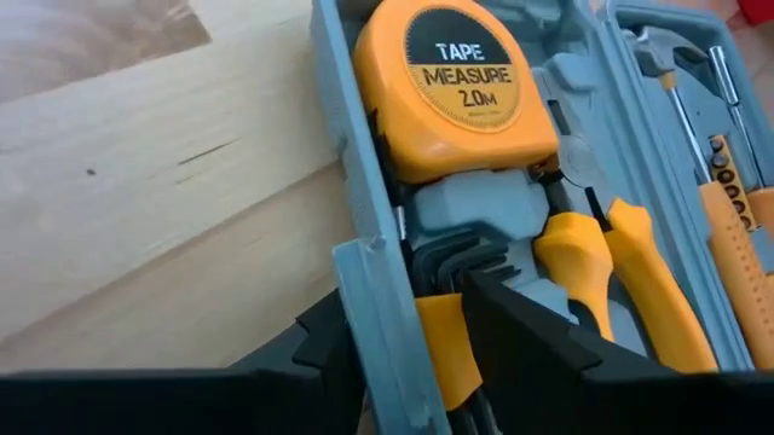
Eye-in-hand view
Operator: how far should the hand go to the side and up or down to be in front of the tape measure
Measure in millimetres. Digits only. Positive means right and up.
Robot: (7, 53)
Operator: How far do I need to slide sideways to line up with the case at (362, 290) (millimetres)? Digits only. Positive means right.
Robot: -16
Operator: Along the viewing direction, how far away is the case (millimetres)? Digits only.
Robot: 82
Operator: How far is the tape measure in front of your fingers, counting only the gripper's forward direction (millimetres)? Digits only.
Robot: 8
